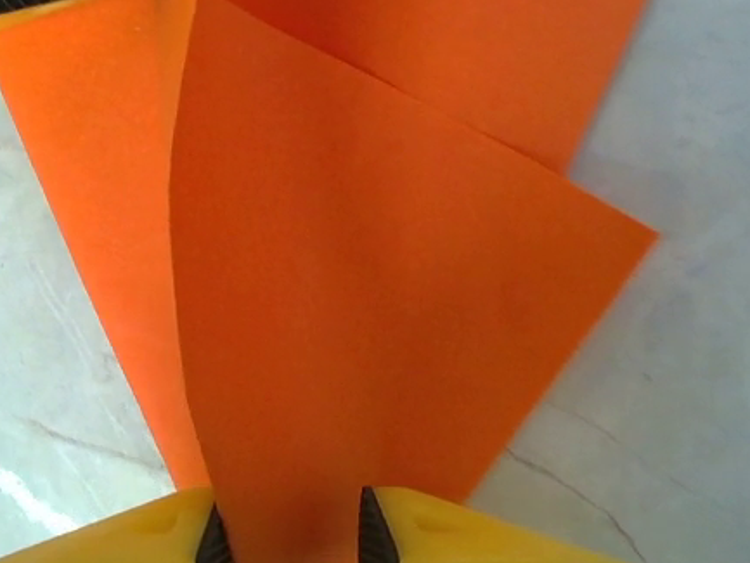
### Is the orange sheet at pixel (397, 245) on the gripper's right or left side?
right

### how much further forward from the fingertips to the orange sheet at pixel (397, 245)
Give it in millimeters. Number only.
6

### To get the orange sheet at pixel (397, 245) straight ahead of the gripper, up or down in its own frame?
up

